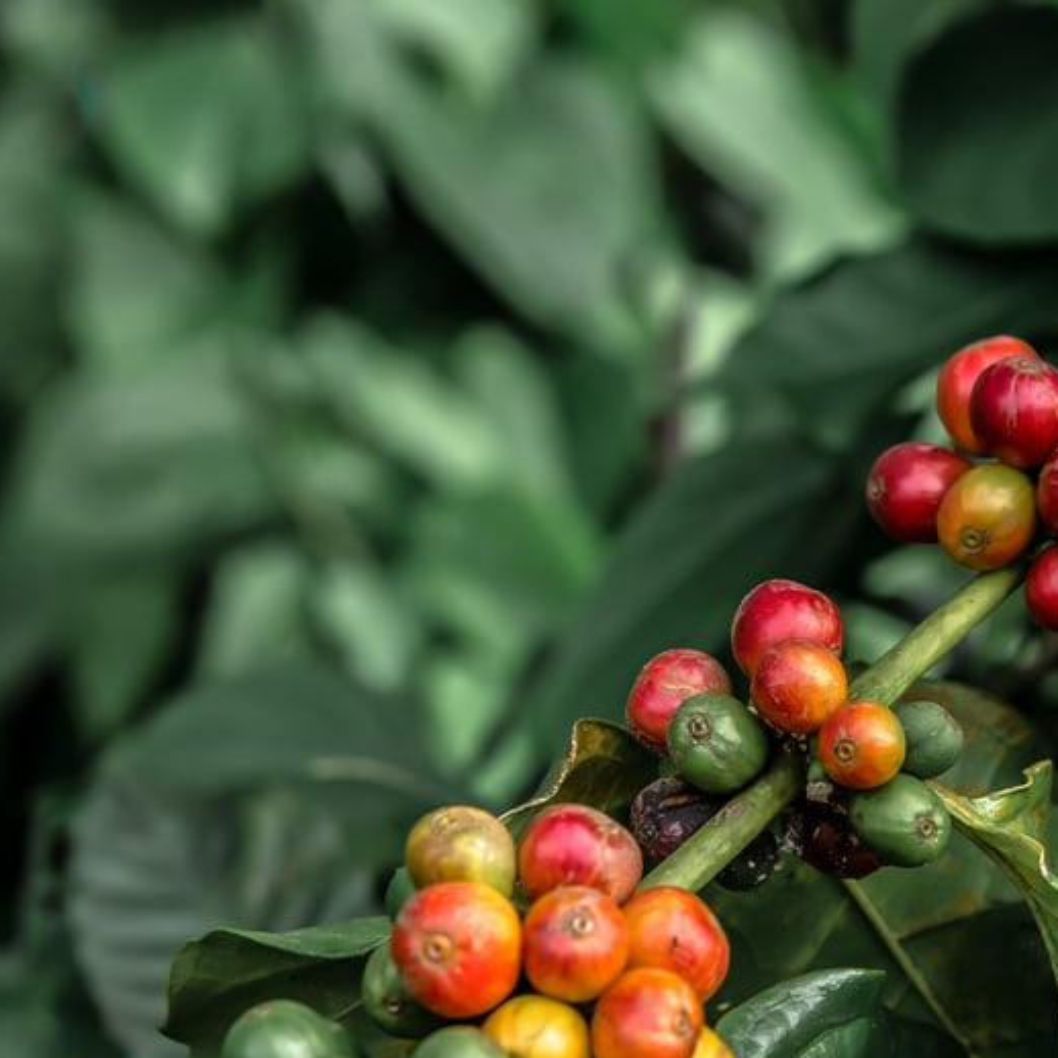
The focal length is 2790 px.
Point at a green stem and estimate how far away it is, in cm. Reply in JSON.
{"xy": [791, 762], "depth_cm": 29.1}
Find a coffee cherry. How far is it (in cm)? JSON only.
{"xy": [458, 946], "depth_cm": 26.5}
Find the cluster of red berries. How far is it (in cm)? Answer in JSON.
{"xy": [562, 977], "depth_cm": 26.8}
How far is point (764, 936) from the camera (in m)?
0.32
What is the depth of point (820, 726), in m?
0.28
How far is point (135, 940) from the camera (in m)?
0.45
